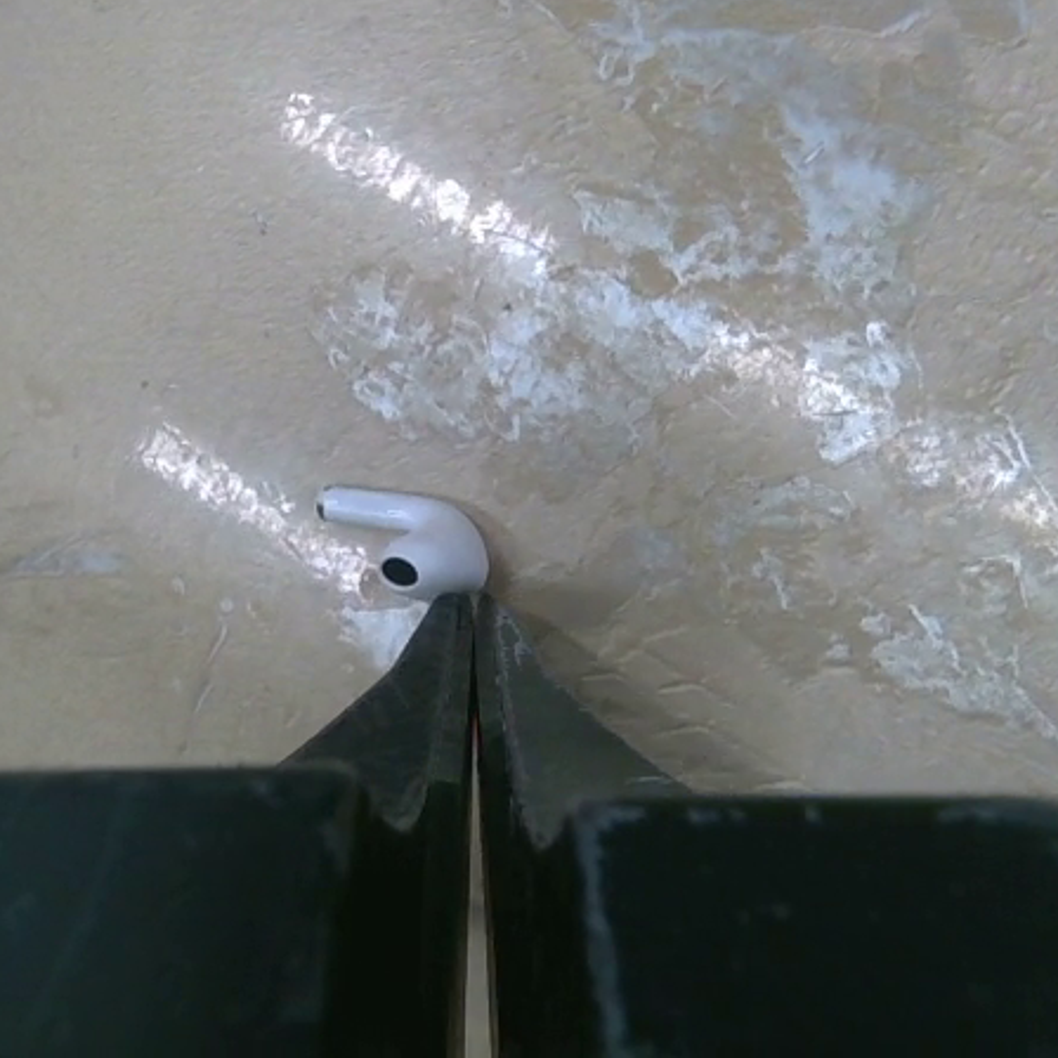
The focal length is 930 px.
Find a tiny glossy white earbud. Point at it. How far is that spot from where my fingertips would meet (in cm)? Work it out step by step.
Where the fingertips would meet: pixel (475, 617), depth ~ 14.9 cm
Tiny glossy white earbud: pixel (435, 560), depth ~ 15.1 cm
Forward = object depth - fingertip depth = 15.1 - 14.9 = 0.2 cm
Right of the fingertips ~ -0.6 cm
Down from the fingertips ~ -0.9 cm
Total distance = sqrt(forward**2 + right**2 + down**2) = sqrt(0.2**2 + (-0.6)**2 + (-0.9)**2) = 1.1 cm
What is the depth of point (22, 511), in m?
0.176
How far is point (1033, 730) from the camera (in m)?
0.139
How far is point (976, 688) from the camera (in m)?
0.140
